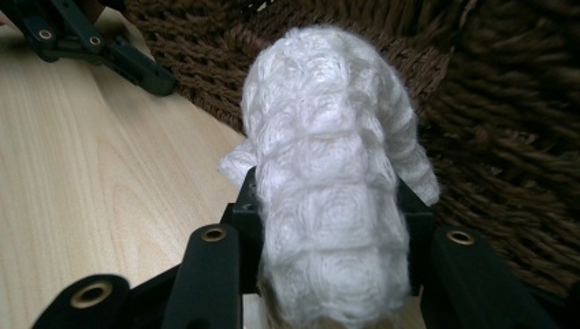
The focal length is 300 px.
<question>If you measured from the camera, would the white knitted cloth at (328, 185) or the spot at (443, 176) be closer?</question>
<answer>The white knitted cloth at (328, 185).</answer>
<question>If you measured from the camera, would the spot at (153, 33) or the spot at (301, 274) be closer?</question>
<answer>The spot at (301, 274).</answer>
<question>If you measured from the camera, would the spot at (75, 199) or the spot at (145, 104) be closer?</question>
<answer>The spot at (75, 199).</answer>
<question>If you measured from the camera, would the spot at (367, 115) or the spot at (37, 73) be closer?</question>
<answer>The spot at (367, 115).</answer>
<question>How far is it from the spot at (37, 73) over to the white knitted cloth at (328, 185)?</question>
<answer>28.3cm.</answer>
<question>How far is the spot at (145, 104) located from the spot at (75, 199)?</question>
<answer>7.5cm.</answer>
